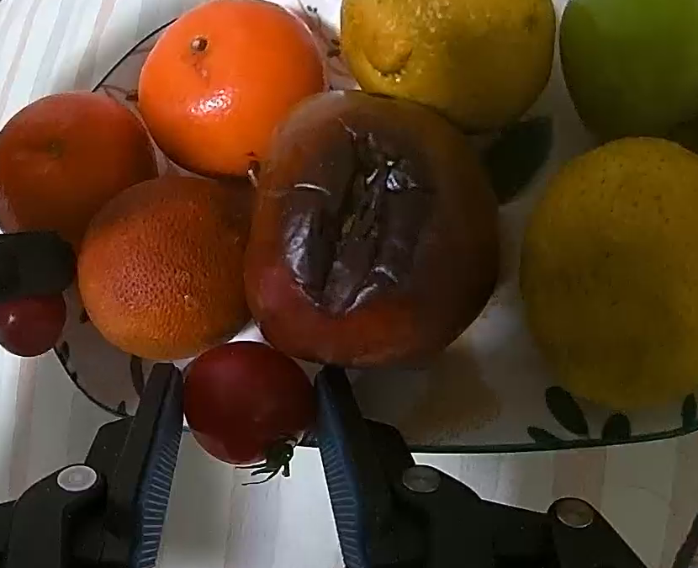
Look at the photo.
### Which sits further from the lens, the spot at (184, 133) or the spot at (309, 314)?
The farther one is the spot at (184, 133).

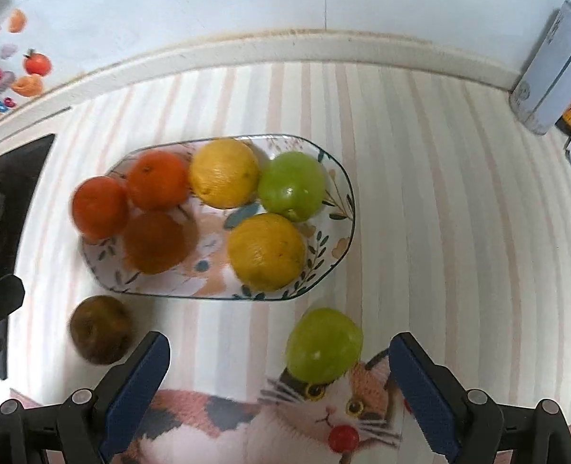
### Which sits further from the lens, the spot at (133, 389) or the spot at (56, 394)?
The farther one is the spot at (56, 394).

